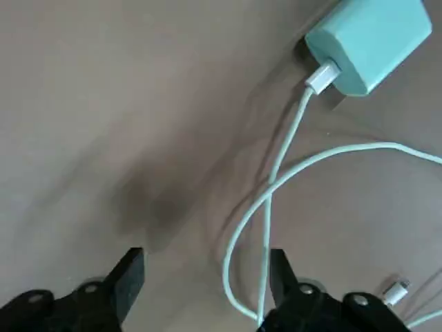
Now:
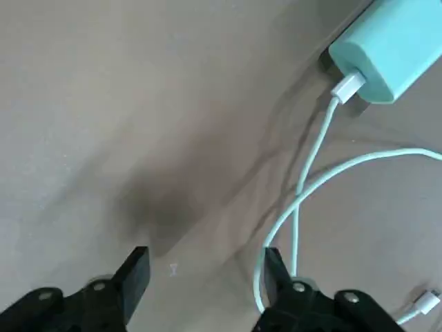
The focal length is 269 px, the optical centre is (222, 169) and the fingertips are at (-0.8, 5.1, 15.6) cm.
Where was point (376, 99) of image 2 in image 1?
[350, 91]
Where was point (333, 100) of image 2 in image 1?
[307, 91]
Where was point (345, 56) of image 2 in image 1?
[320, 45]
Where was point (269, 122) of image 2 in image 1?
[243, 110]
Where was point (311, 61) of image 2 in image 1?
[287, 50]
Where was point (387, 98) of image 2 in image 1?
[361, 90]
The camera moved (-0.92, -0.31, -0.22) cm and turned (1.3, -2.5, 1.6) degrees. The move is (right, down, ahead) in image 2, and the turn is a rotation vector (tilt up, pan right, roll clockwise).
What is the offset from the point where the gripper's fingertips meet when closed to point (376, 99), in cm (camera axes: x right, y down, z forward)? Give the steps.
Same point in image 1: (350, 91)
Lens distortion: small
Without the rotation = (350, 91) rotated by (-1.3, 2.5, -1.6) degrees = (362, 92)
Disparity in x = 362 - 376 = -14 px
Pixels from centre = 362 - 222 = 140 px
Depth = (focal length * move right - pixels from centre * move ahead) / disparity = (269 * (-0.92) - 140 * (-0.22)) / (-14) = (-247.48 - (-30.8)) / (-14) = -216.68 / (-14) = 15.5 cm
Right of the camera = (x - centre x) * depth / focal length = (376 - 222) * 15.5 / 269 = 8.9 cm
Down from the camera = (y - centre y) * depth / focal length = (99 - 169) * 15.5 / 269 = -4.0 cm
Offset = (right, down, depth) - fingertips = (8.9, -4.0, 15.5) - (-0.8, 5.1, 15.6) = (9.7, -9.1, -0.1) cm
Between the fingers? no
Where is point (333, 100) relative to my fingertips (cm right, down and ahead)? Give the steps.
Same point in image 1: (307, 91)
Lens distortion: small
Without the rotation = (307, 91) rotated by (-1.3, 2.5, -1.6) degrees = (317, 94)
Disparity in x = 317 - 333 = -16 px
Pixels from centre = 317 - 222 = 95 px
Depth = (focal length * move right - pixels from centre * move ahead) / disparity = (269 * (-0.92) - 95 * (-0.22)) / (-16) = (-247.48 - (-20.9)) / (-16) = -226.58 / (-16) = 14.2 cm
Right of the camera = (x - centre x) * depth / focal length = (333 - 222) * 14.2 / 269 = 5.9 cm
Down from the camera = (y - centre y) * depth / focal length = (100 - 169) * 14.2 / 269 = -3.6 cm
Offset = (right, down, depth) - fingertips = (5.9, -3.6, 14.2) - (-0.8, 5.1, 15.6) = (6.7, -8.7, -1.4) cm
Between the fingers? no
